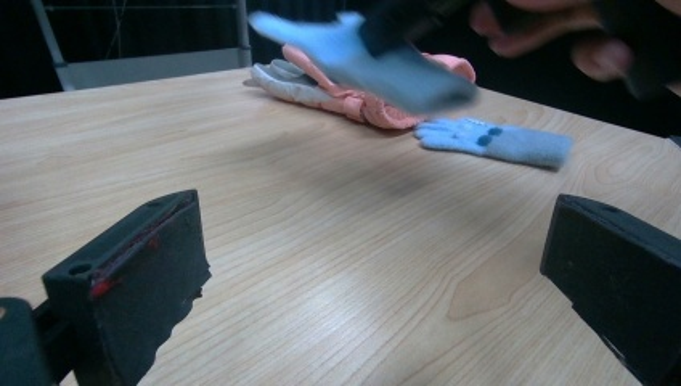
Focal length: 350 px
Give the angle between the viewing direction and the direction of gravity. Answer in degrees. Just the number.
58
